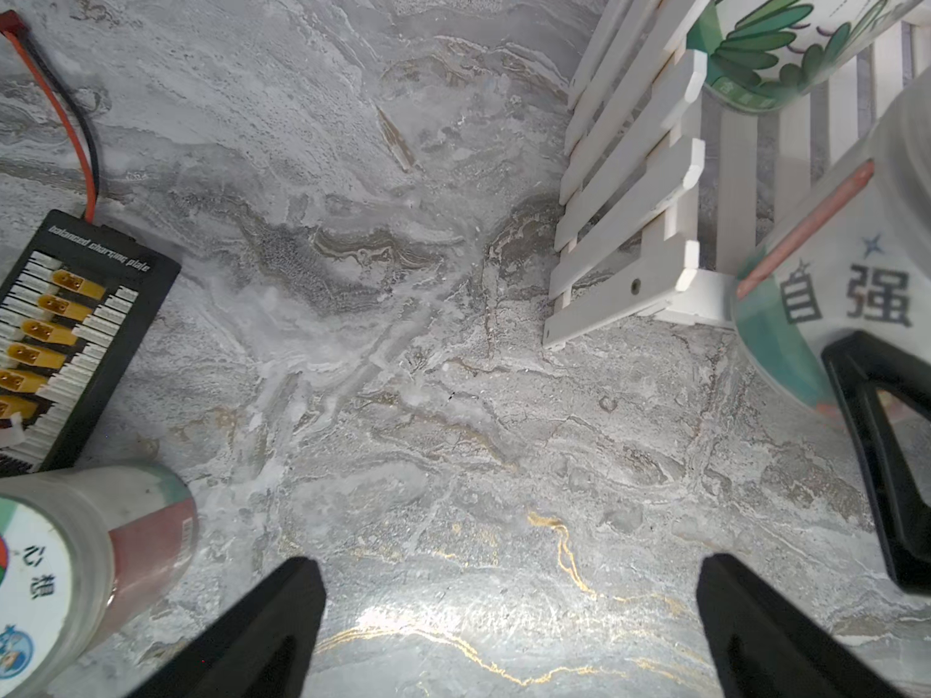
how much do i slide the jaws over and up or down so they're lined up on the red tomato-lid jar at (24, 595)
=> left by 7 in, down by 3 in
Is the separation between the black charging board at (44, 345) and the tool tip below 30 in?
=> yes
